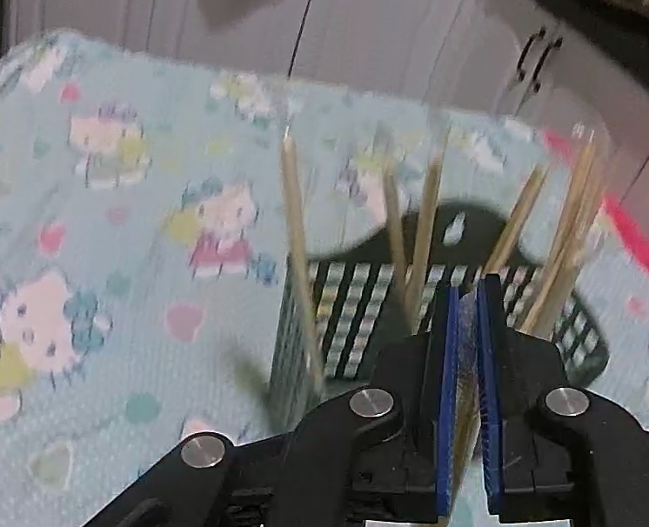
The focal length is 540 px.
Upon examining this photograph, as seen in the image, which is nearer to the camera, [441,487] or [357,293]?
[441,487]

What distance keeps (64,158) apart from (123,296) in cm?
17.0

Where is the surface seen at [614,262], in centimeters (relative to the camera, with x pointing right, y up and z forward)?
(32.1, -0.6, 53.8)

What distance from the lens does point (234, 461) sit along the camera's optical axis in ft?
0.25

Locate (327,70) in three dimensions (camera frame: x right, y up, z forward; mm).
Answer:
(-4, 530, 1423)

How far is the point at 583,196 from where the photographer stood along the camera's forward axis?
294 mm

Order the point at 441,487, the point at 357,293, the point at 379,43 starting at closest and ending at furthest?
the point at 441,487
the point at 357,293
the point at 379,43

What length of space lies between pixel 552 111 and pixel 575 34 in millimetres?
162

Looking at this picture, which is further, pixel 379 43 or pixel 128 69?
pixel 379 43

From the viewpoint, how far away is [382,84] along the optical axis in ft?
4.81

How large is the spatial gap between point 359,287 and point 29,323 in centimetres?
23.1

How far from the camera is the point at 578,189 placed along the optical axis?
29.4cm

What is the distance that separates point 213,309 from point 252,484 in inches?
12.43

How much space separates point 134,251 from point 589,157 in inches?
13.11

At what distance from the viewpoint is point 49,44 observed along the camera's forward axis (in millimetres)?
552

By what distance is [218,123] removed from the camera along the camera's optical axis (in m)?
0.55

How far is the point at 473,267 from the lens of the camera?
0.30 metres

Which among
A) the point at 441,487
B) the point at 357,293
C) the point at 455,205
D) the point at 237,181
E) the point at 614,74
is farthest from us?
the point at 614,74

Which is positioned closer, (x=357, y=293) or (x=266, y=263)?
(x=357, y=293)

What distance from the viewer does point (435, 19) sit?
4.347 ft

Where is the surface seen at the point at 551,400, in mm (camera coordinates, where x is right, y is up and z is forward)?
(33, -22, 75)

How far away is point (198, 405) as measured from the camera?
0.33 m

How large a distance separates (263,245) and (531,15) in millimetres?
907
